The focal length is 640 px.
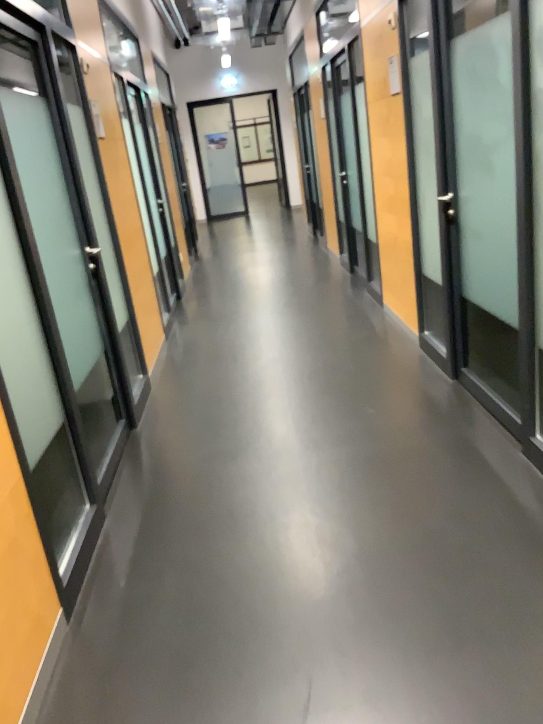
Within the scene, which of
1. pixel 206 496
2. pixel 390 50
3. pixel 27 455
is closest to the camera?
pixel 27 455

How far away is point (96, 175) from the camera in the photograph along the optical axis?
3.49 metres

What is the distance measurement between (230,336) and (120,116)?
1.76 m

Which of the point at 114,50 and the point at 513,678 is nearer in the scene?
the point at 513,678

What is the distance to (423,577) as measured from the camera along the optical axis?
82.7 inches

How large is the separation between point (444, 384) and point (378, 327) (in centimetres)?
119

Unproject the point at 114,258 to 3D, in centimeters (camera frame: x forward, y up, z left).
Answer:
(365, 59, 90)

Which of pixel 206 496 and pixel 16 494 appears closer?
pixel 16 494

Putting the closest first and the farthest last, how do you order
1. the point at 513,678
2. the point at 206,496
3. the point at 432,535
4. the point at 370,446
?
1. the point at 513,678
2. the point at 432,535
3. the point at 206,496
4. the point at 370,446

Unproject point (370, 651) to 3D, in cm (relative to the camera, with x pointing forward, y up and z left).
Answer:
(184, -83, -28)

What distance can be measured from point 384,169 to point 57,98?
7.97 feet

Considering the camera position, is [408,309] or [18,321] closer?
[18,321]

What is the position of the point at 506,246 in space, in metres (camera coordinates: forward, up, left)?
(2.96, 0.53, -1.10)

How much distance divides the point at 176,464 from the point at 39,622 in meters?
1.28

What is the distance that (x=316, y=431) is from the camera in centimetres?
325

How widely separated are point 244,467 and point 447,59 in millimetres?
2166

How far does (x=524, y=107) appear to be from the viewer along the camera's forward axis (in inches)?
89.2

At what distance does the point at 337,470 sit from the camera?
2.85 meters

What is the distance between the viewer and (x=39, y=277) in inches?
89.8

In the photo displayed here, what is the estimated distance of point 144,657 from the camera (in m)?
1.94

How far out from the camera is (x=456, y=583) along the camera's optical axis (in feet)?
6.74

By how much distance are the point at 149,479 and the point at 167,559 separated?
68cm

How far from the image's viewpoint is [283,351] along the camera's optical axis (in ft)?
14.7
